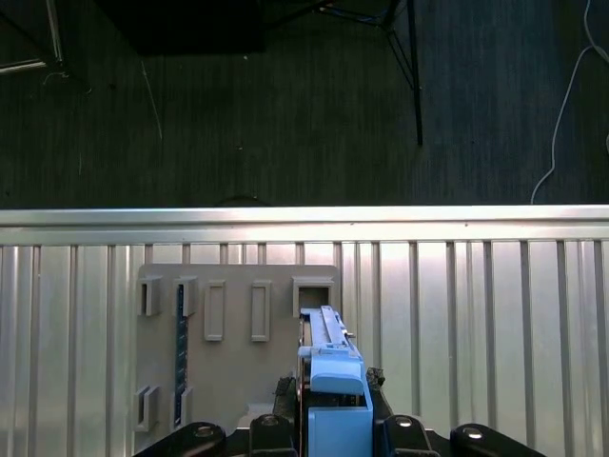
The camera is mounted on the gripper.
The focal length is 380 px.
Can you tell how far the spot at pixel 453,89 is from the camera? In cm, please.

120.1

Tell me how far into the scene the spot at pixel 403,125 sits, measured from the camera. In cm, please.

119.4

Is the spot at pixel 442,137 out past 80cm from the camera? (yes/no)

yes

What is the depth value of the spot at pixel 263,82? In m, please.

1.208

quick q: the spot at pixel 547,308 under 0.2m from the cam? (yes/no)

no

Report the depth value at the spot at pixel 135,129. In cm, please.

120.8

